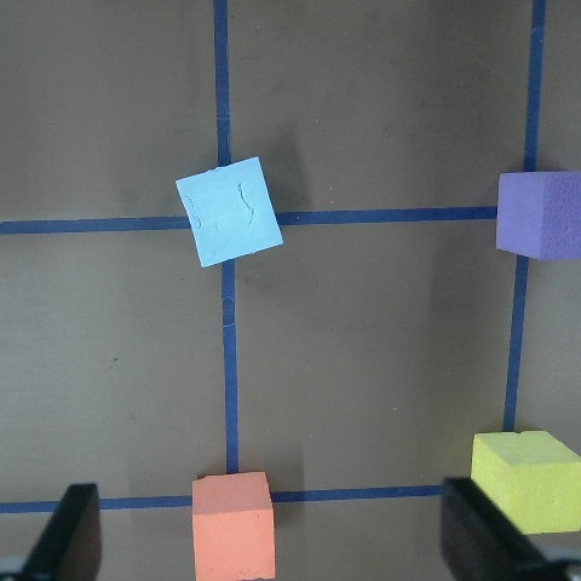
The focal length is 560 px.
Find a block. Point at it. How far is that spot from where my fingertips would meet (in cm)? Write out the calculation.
Where the fingertips would meet: pixel (266, 493), depth ≈ 16.0 cm
Block: pixel (533, 477), depth ≈ 42.1 cm
Ahead = object depth - fingertip depth = 42.1 - 16.0 = 26.1 cm
Right of the fingertips ≈ 21.9 cm
Down from the fingertips ≈ 8.3 cm
Total distance = √(ahead² + right² + down²) = √(26.1² + 21.9² + 8.3²) = 35.1 cm
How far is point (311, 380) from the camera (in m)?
0.46
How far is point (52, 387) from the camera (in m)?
0.46
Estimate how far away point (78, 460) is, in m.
0.47
